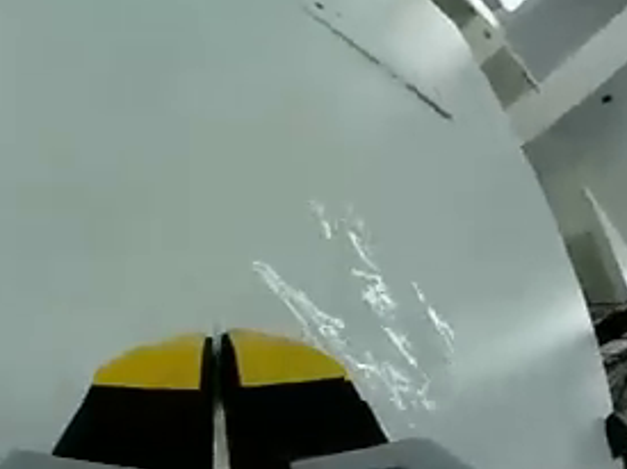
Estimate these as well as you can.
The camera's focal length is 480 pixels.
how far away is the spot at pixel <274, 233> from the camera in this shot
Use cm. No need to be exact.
It's roughly 27 cm from the lens.

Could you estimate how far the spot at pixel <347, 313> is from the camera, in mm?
It's about 292 mm away.

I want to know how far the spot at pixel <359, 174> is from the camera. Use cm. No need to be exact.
I'd estimate 38 cm.

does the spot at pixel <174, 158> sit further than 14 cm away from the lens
yep

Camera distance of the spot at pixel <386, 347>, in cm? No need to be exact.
31 cm.

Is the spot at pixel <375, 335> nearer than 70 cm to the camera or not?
yep

